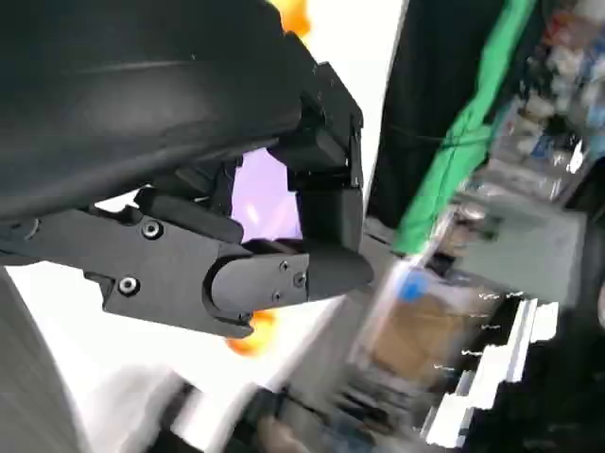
[request] Let me know the depth of pixel (383, 66). Measure in inches. Roughly is fine. Just the number.
[reply] 21
[request] Which is further into the scene, pixel (408, 19) or pixel (410, 254)?
[reply] pixel (410, 254)
[request] Check which of pixel (47, 267) and pixel (426, 145) is farther from the camera.
[reply] pixel (426, 145)
[request] camera to pixel (479, 129) distance pls
Measure in inches. Roughly is fine. Just the number.
[reply] 37
[request] Determine whether pixel (121, 326) is positioned at a distance of less than 5 in from the camera. Answer yes or no.
[reply] No
[request] How far is pixel (47, 267) located from pixel (410, 254)? Measure in inches. Roughly is fine. Just the number.
[reply] 34
